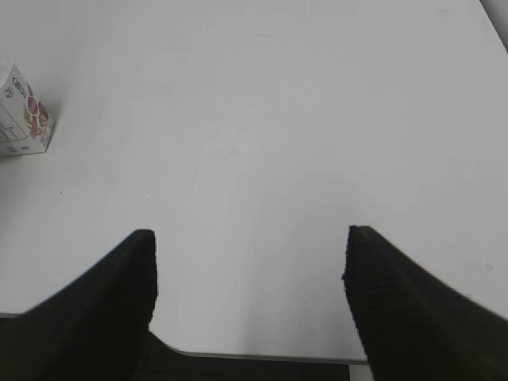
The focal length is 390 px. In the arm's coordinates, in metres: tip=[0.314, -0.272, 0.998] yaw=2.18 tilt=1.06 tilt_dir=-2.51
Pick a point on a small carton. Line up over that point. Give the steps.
Small carton: pixel (23, 115)
Where the gripper would land: (261, 378)
Error right in the picture ≈ -0.228 m
Error up in the picture ≈ 0.232 m
Picture right, in the arm's axes = (cos(yaw), sin(yaw)) = (cos(2.18), sin(2.18)) = (-0.572, 0.820)
Picture up, in the arm's axes = (-sin(yaw), cos(yaw)) = (-0.820, -0.572)
Move = error right × picture right + error up × picture up = -0.228 × (-0.572, 0.820) + 0.232 × (-0.820, -0.572) = (-0.060, -0.320) m
New position = tip + move = (0.314, -0.272) + (-0.060, -0.320) = (0.254, -0.592) m
Length of the move = √((-0.060)² + (-0.320)²) = 0.326 m
Already lined up (within 0.02 m)? 0.326 ≥ 0.02, so no
